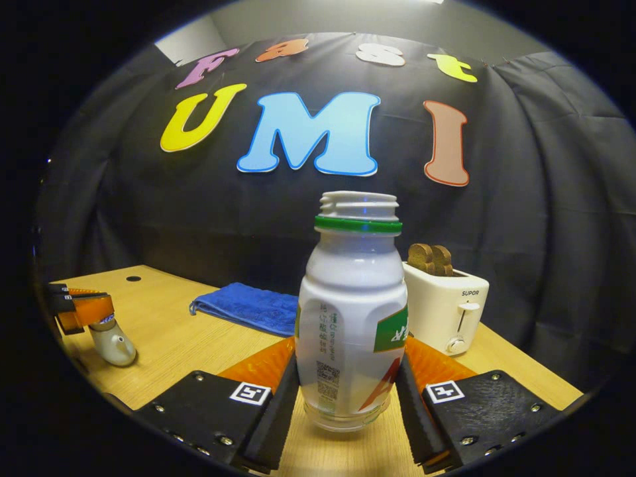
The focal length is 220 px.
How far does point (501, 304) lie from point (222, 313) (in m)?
0.70

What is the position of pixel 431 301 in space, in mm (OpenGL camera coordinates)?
(159, -102, -254)

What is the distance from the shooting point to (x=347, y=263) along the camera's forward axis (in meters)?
0.08

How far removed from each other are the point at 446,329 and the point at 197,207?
0.64 metres

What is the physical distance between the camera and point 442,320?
9.52 inches

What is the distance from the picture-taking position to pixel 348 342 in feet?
0.24

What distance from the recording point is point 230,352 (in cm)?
27.0

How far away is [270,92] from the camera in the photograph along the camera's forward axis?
0.47m

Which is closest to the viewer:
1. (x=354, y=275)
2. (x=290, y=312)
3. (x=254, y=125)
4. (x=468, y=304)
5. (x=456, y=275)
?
(x=354, y=275)

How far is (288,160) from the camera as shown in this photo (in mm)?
463

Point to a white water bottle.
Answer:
(352, 311)

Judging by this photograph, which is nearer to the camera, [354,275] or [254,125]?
[354,275]

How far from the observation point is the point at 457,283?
24.0cm

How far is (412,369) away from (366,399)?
0.107 feet

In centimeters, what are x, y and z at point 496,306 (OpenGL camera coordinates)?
(48.8, -21.6, -39.9)

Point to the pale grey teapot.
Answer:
[114,345]

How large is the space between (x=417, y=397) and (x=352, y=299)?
0.06 meters

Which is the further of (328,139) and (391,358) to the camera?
(328,139)

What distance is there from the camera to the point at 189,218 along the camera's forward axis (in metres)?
0.52
